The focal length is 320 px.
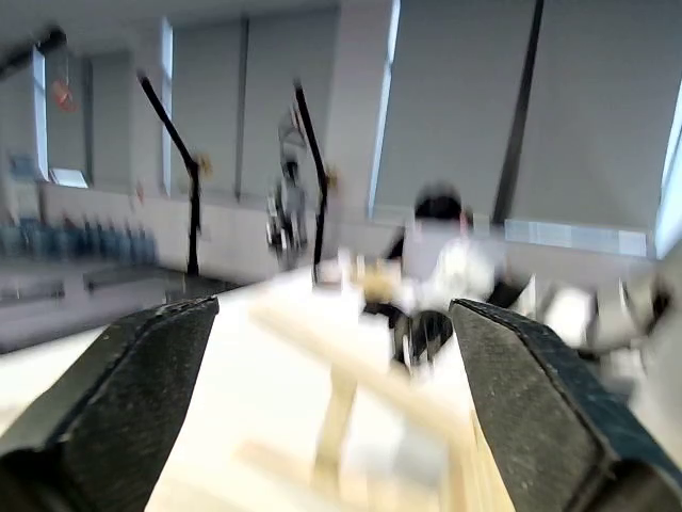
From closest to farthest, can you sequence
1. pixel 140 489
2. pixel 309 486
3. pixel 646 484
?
pixel 646 484, pixel 140 489, pixel 309 486

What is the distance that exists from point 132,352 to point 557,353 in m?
0.081

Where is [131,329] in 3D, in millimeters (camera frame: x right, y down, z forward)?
(-43, 10, 66)

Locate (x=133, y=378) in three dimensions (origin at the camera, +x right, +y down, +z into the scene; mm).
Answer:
(-39, 19, 61)

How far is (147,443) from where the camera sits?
0.215 feet

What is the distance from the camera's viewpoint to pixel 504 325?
0.072m

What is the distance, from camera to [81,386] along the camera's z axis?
0.174 ft

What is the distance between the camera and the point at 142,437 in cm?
6.4

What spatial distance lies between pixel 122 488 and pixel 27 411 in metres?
0.022

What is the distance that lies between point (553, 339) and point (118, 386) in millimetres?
83

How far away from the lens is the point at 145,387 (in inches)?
2.56

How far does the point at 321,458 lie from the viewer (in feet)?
1.095

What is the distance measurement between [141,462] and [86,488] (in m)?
0.015

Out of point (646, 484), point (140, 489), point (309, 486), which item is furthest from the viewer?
point (309, 486)

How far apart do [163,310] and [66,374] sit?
2.3 cm

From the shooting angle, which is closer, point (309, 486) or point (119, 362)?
point (119, 362)

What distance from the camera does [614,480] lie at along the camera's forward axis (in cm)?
4.6

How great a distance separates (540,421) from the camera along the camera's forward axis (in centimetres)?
5.9

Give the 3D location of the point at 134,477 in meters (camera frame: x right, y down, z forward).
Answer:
(-0.039, 0.038, 0.062)

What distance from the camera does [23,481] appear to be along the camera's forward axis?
0.139 feet

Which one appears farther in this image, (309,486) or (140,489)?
(309,486)
